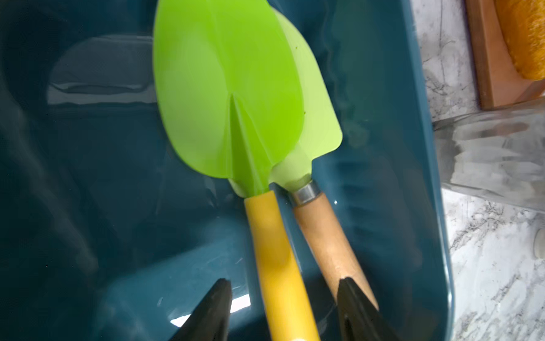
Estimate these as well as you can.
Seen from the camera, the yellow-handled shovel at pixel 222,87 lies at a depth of 9.2cm.
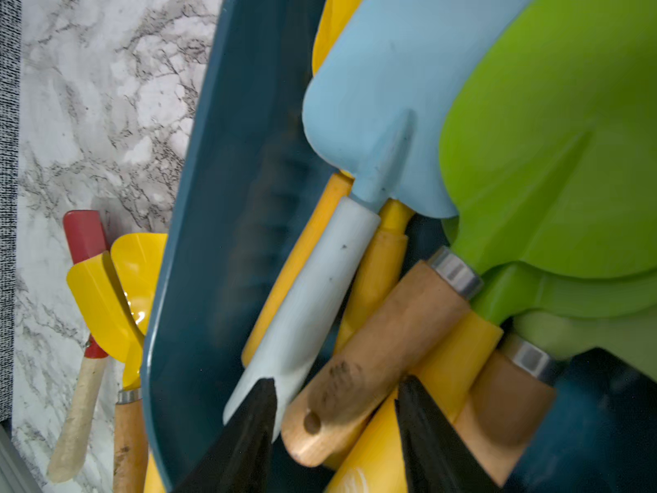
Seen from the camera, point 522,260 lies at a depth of 8.8cm.
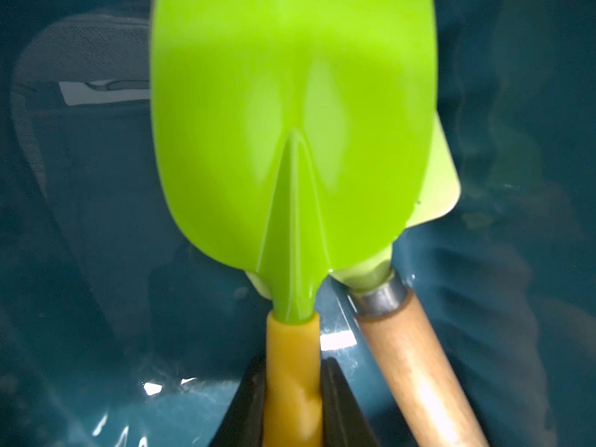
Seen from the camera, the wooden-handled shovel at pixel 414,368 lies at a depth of 8.2cm.
